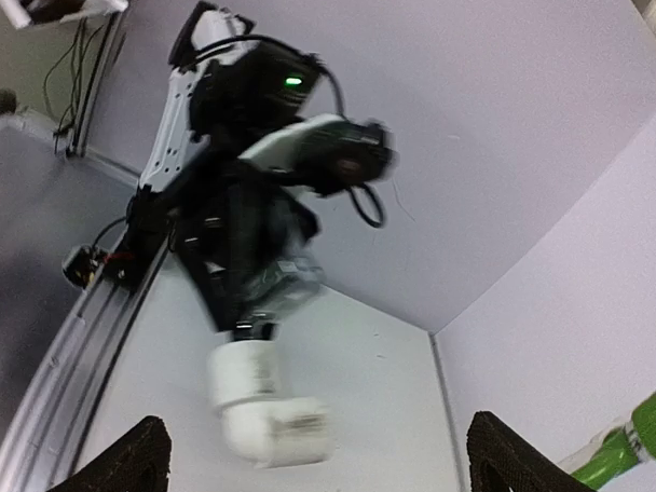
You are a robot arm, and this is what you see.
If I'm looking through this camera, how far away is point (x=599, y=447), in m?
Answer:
Around 0.203 metres
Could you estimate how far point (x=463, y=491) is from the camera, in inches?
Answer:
Around 25.2 inches
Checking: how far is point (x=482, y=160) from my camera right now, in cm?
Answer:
Around 73.2 centimetres
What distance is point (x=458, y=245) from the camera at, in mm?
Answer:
Around 867 millimetres
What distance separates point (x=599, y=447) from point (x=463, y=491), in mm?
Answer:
Around 579 millimetres
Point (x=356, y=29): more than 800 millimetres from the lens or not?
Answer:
No
